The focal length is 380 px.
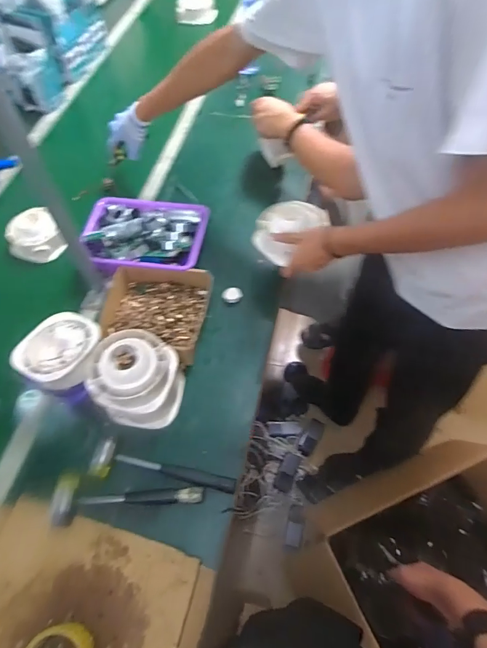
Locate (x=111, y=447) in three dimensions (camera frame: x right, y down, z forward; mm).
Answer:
(-239, 224, 663)

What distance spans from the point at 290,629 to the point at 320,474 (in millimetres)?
834

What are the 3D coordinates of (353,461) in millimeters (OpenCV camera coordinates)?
(388, 492, 1346)

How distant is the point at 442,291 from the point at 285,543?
3.278 ft

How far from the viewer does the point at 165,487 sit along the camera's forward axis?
0.644m

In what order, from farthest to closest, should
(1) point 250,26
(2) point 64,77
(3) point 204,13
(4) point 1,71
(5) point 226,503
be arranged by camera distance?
(3) point 204,13 > (2) point 64,77 > (4) point 1,71 > (1) point 250,26 > (5) point 226,503

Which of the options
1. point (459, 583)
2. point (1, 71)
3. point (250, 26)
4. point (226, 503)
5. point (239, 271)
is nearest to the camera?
point (459, 583)

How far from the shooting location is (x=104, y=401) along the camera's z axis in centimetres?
64.1

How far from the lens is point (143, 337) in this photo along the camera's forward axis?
66.8cm

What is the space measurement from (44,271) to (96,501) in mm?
795

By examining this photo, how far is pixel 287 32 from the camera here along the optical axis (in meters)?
0.697

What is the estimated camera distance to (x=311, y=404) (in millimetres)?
1454

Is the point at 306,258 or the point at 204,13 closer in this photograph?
the point at 306,258

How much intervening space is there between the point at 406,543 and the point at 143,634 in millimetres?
867

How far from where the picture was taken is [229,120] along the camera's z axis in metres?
1.205

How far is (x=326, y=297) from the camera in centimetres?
117.8

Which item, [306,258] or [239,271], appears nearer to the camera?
[306,258]

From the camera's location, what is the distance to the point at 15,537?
60.4cm

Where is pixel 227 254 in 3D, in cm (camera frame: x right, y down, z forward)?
(-4.0, -16.7, 93.7)

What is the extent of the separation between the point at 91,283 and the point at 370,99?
2.119ft

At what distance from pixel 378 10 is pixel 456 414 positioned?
1.390 metres

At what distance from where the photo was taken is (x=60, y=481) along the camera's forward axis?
2.091 ft

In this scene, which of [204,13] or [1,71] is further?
[204,13]
